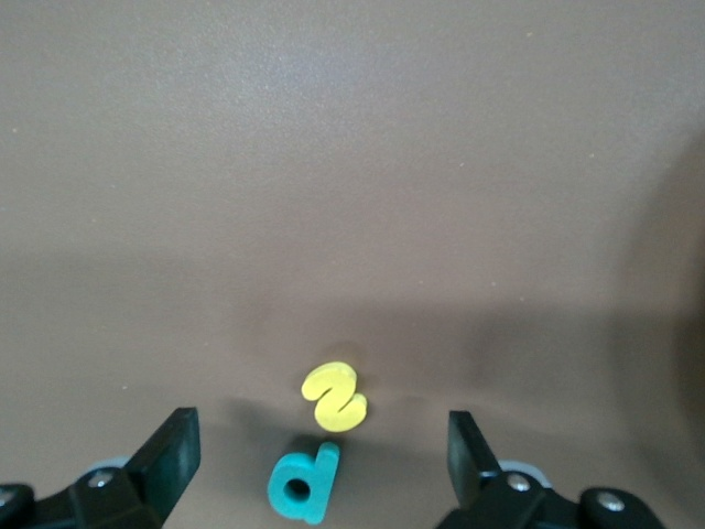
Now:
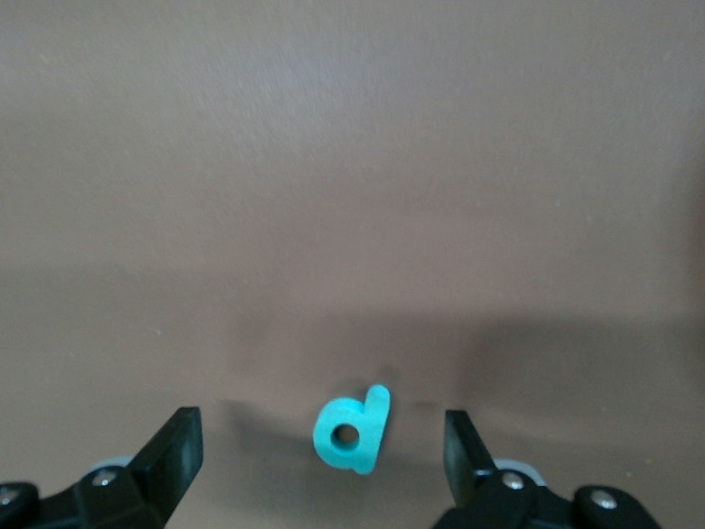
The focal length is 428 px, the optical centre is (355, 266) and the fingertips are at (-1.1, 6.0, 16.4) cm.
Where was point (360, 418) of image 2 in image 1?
[311, 473]
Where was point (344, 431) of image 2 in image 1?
[296, 485]
